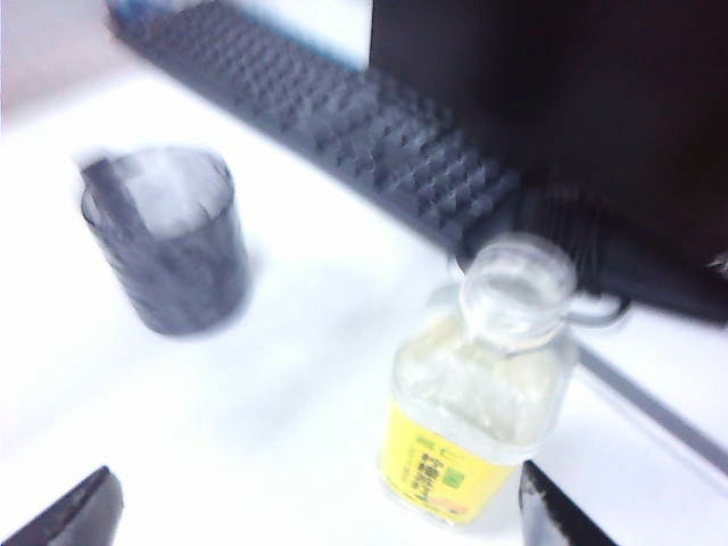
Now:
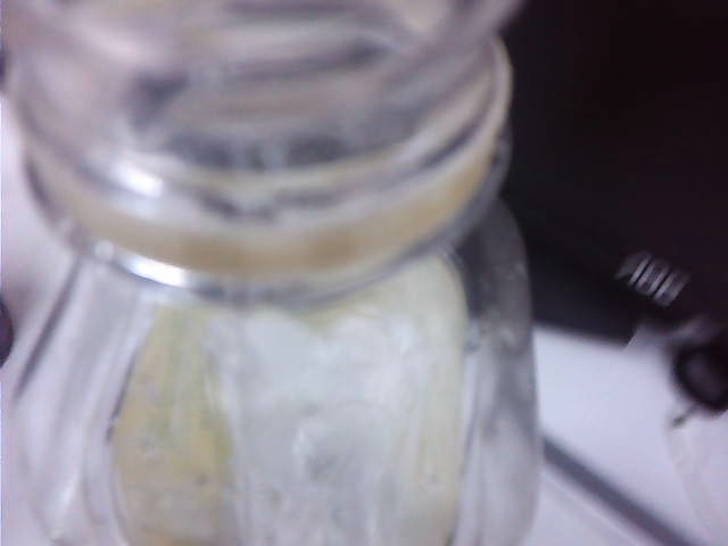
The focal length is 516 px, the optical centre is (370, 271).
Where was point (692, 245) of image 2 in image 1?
out of view
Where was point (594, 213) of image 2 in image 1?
[689, 204]
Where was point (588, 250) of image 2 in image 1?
[684, 234]
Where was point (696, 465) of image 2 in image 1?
out of view
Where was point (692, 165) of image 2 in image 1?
out of view
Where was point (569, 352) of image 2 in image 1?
[668, 322]
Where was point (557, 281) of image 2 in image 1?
[660, 260]
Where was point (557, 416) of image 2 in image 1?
[652, 373]
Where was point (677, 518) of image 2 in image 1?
out of view
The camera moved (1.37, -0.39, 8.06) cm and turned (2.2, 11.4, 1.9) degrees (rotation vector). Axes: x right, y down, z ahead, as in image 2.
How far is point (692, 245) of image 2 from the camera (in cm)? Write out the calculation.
In image 1: out of view, so can't triangulate
Depth ≈ 21.0 cm
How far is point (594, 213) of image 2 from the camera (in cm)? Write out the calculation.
In image 1: (689, 204)
Lens distortion: small
Corrected for the turn = (689, 204) rotated by (-2.2, -11.4, -1.9) degrees = (558, 221)
Shift in x = 558 - 594 = -36 px
Pixels from centre = 558 - 370 = 188 px
Depth = (focal length × move right - pixels from centre × move ahead) / shift = (516 × 1.37 - 188 × 8.06) / (-36) = (706.92 - 1515.28) / (-36) = -808.36 / (-36) = 22.5 cm
